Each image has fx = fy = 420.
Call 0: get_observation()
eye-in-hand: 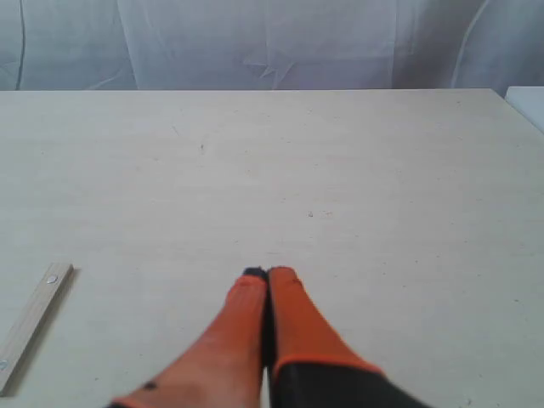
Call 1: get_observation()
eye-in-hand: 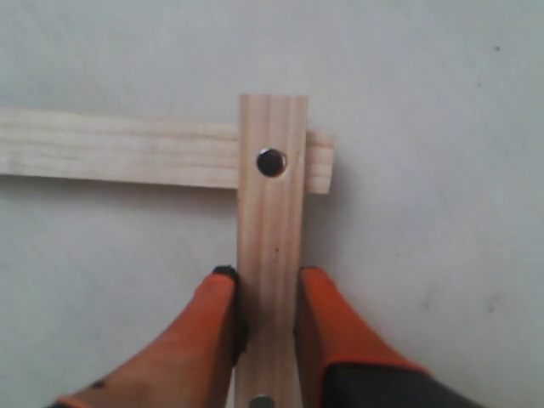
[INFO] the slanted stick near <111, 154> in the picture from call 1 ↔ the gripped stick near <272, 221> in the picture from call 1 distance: 47 mm
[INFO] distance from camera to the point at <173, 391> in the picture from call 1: 61 mm
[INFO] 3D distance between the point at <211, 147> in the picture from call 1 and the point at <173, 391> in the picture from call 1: 66 mm
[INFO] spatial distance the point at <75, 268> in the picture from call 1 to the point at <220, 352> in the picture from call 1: 85 mm
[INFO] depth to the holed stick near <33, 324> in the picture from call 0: 313 mm
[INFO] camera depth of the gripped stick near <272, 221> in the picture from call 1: 106 mm
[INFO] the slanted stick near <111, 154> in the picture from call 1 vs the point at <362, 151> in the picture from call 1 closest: the slanted stick near <111, 154> in the picture from call 1
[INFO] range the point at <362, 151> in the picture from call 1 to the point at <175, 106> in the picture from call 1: 63 mm
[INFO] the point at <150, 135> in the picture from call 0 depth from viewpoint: 553 mm
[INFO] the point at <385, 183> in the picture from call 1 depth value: 146 mm
